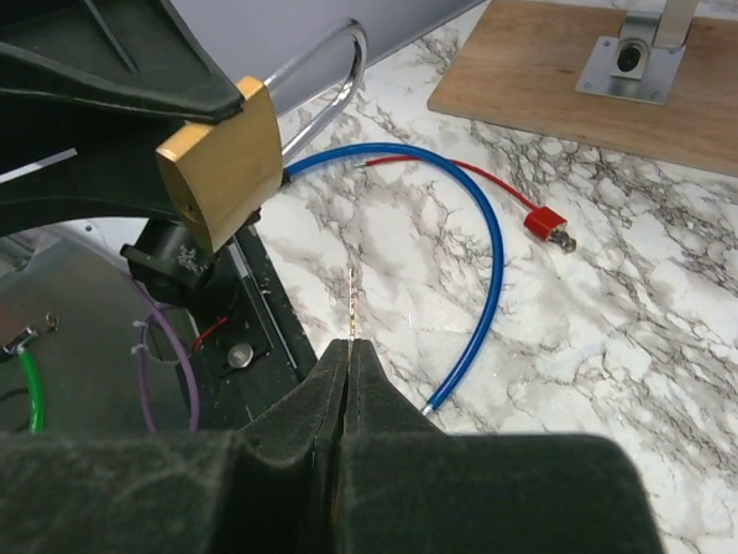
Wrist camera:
The depth at the spot at pixel (12, 82) is 159mm.
The distance between the lens and the spot at pixel (649, 348) is 440mm.
The spot at pixel (385, 502) has a depth from the camera of 31mm.
Of the spot at pixel (235, 41) and the spot at pixel (686, 56), the one farther from the camera is the spot at pixel (235, 41).
distance from the spot at pixel (649, 348) to the spot at pixel (394, 136) is roughly 395mm
